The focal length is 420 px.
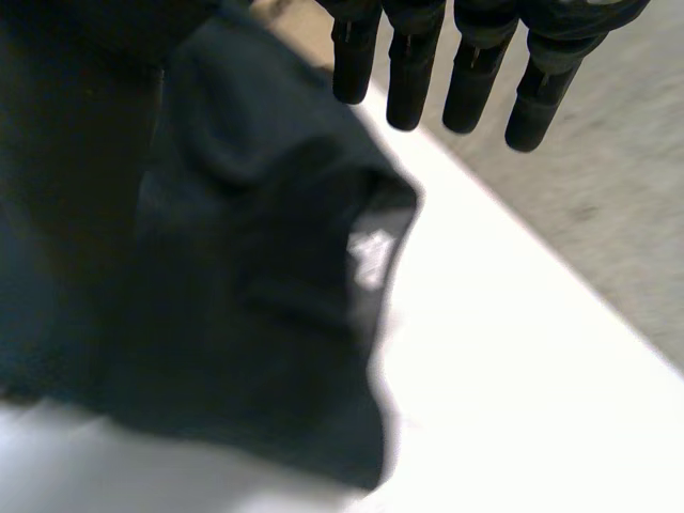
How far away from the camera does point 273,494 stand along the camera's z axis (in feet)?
0.543

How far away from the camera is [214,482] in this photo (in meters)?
0.159

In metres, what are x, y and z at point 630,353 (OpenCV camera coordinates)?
(0.353, 0.121, 0.505)

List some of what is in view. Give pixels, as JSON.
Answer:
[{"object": "garment", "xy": [247, 279]}]

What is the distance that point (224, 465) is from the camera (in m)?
0.165

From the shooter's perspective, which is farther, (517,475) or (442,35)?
(442,35)

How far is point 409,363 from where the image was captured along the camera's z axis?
0.875ft

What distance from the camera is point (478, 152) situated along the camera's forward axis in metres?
0.676

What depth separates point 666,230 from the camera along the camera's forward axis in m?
0.551

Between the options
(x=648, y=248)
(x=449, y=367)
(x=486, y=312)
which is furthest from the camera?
(x=648, y=248)

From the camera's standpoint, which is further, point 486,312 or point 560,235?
point 560,235

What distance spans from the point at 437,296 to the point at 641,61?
18.01 inches

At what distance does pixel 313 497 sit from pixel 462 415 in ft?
0.395

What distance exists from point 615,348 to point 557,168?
0.268 metres

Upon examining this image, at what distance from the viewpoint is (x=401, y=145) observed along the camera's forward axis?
568mm

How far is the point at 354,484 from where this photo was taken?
0.607 ft

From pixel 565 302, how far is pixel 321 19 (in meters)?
0.468

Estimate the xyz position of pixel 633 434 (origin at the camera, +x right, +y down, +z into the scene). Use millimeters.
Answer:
(255, 157, 360)
